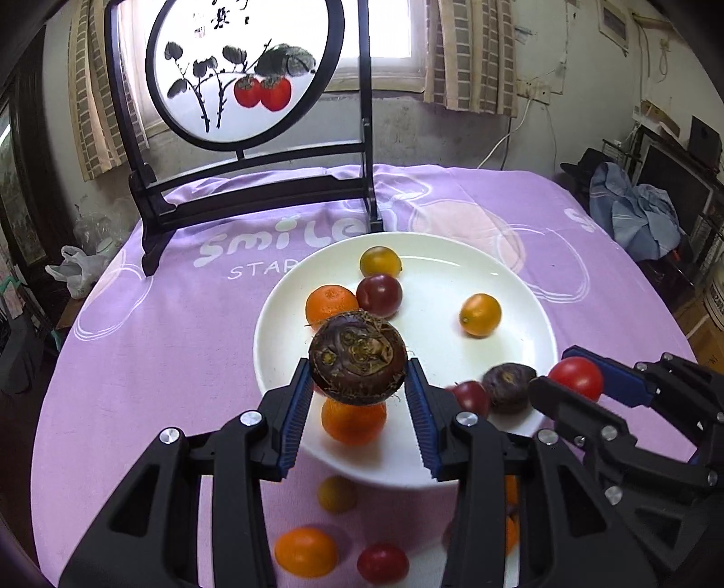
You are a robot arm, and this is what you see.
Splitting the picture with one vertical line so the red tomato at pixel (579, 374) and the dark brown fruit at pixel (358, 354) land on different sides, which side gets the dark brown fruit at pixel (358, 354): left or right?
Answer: Left
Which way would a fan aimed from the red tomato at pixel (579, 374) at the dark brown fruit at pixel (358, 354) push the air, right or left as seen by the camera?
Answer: Left
